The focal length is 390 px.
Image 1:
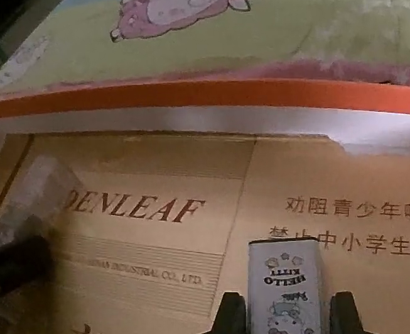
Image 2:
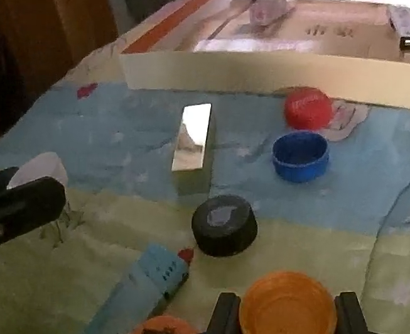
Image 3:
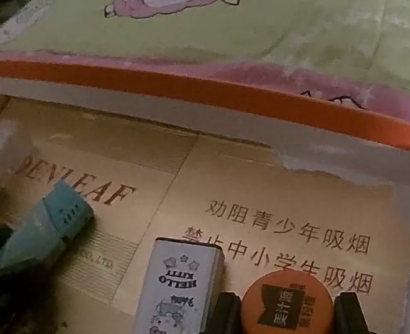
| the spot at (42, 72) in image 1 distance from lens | 294 millimeters |
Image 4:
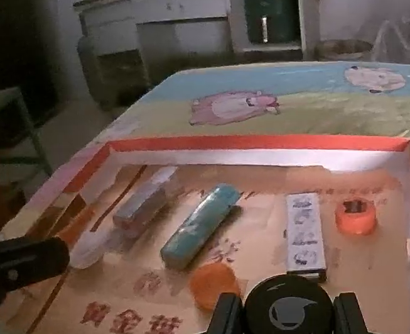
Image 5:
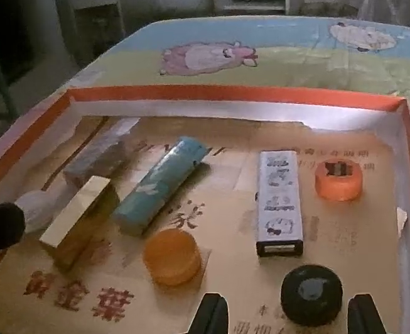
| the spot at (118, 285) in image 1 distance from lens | 152 millimeters |
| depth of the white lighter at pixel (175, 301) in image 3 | 119 millimeters |
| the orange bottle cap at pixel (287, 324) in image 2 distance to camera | 108 millimeters |
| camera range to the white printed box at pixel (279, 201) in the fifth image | 216 millimeters |
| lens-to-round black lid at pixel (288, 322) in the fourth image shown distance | 110 millimeters |
